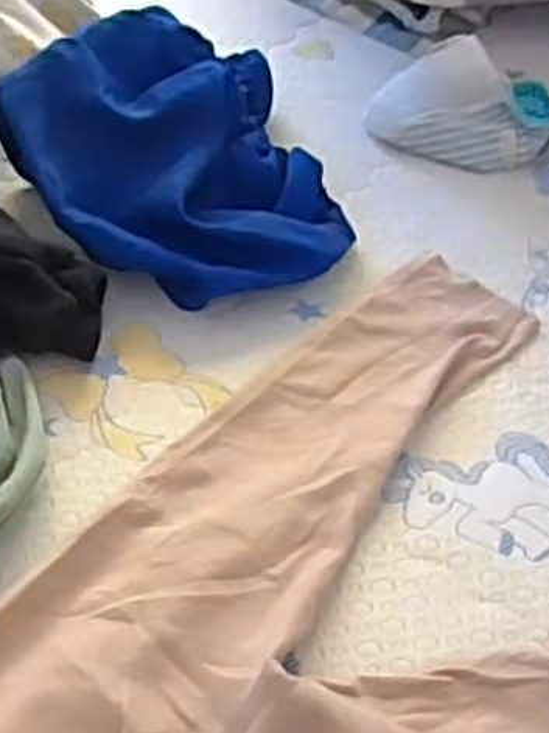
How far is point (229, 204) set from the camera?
2.412 ft

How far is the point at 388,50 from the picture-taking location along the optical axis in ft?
3.193

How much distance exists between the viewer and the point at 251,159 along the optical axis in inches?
29.42

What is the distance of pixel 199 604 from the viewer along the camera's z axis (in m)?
0.521

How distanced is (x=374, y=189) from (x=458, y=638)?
0.418 meters

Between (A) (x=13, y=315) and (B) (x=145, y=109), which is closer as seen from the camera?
(A) (x=13, y=315)

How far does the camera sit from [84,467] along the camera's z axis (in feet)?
2.000

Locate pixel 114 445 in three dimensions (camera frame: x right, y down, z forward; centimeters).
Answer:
(-10.2, 5.2, 62.2)

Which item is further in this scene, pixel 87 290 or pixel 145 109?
pixel 145 109

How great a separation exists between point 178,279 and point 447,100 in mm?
296

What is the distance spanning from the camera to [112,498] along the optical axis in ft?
1.921

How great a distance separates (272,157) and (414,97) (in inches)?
6.73

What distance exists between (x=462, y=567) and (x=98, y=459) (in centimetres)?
23.5

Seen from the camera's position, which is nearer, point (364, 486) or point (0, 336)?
point (364, 486)

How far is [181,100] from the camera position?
72.6cm

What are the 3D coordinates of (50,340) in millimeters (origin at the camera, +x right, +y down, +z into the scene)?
(-148, -15, 658)

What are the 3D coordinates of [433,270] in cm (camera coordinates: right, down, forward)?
(11.5, -6.5, 74.6)

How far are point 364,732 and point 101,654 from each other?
0.143 meters

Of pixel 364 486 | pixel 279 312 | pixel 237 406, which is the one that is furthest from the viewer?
pixel 279 312

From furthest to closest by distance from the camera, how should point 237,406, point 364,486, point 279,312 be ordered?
point 279,312 → point 237,406 → point 364,486

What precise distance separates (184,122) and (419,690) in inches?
17.01

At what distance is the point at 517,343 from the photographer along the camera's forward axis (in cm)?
70.3

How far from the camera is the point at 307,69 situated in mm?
958
